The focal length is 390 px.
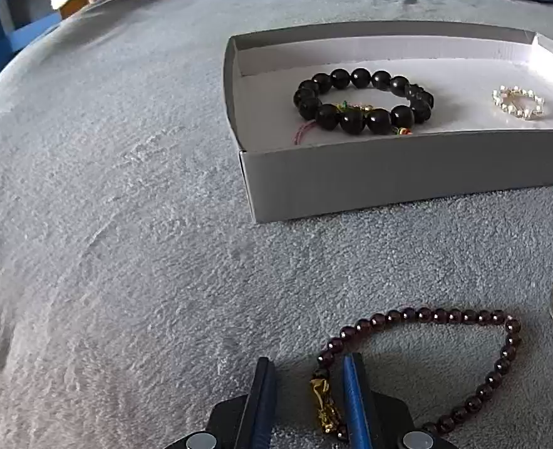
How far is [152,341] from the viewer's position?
5.14 inches

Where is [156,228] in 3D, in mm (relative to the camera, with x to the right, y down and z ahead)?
(-56, 1, 174)

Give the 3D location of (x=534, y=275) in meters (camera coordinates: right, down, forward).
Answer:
(0.104, 0.018, 0.131)

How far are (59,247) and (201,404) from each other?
0.12 m

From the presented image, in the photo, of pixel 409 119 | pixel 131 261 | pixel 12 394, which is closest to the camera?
pixel 12 394

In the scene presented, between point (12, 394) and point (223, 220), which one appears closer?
point (12, 394)

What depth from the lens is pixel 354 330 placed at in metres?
0.12

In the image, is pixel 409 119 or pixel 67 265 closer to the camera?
pixel 67 265

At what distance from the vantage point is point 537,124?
0.701ft

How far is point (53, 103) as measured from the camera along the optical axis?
33.2 centimetres

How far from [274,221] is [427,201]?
7.0 centimetres

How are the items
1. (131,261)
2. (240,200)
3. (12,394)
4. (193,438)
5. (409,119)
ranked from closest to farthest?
1. (193,438)
2. (12,394)
3. (131,261)
4. (240,200)
5. (409,119)

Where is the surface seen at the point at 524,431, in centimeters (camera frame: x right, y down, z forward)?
(7.6, 6.2, 8.8)

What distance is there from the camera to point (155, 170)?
21.1 centimetres

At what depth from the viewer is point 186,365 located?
12.2cm

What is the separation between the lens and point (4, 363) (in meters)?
0.13

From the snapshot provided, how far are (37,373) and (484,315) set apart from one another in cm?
17.2

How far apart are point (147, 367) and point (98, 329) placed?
0.098ft

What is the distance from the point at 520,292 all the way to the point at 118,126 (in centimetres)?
26.9

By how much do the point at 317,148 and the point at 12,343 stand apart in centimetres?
15.2

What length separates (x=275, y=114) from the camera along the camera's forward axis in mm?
237

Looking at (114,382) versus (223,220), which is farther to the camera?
(223,220)

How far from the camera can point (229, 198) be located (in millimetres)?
184
